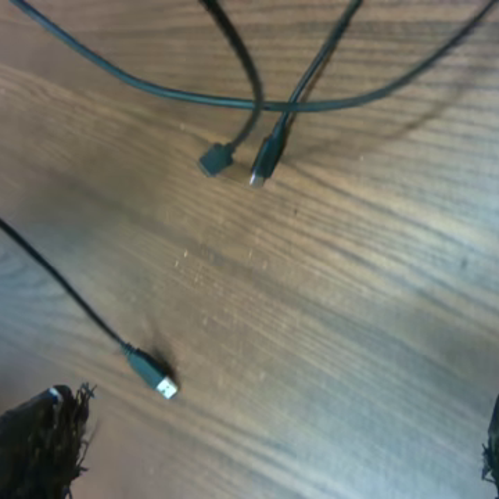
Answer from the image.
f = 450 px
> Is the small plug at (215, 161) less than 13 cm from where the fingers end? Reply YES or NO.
NO
